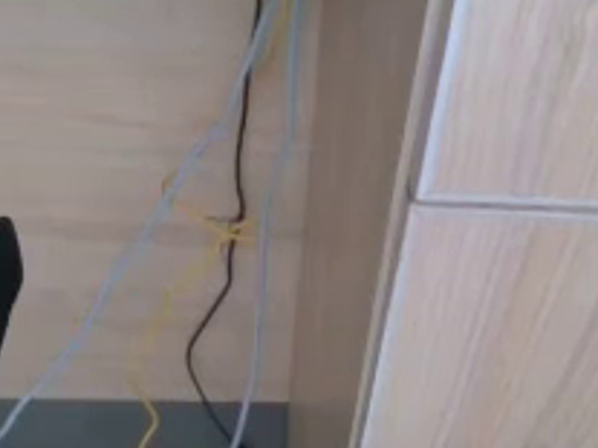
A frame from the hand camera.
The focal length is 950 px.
Prompt: Please tell me the depth of pixel 472,143 as seen from the camera.
[A] 0.353 m
[B] 0.512 m
Response: A

Prompt: More than 0.6 m between the camera and pixel 556,342?
[A] No
[B] Yes
Response: A

Prompt: Please give distance of pixel 408,339 from pixel 157,293.
[A] 0.714 m
[B] 1.486 m
[C] 0.343 m
Response: A

Prompt: Checking: how far is pixel 556,342 from pixel 446,125?
[A] 0.142 m
[B] 0.089 m
[C] 0.356 m
[D] 0.224 m
Response: A

Prompt: camera distance: pixel 446,125 less than pixel 287,62?
[A] No
[B] Yes
Response: B

Prompt: Estimate depth: pixel 157,293.
[A] 1.114 m
[B] 1.917 m
Response: A

Prompt: Tell me how far into the scene pixel 408,339 sits, measured from the camera.
[A] 0.060 m
[B] 0.116 m
[C] 0.432 m
[D] 0.223 m
Response: C

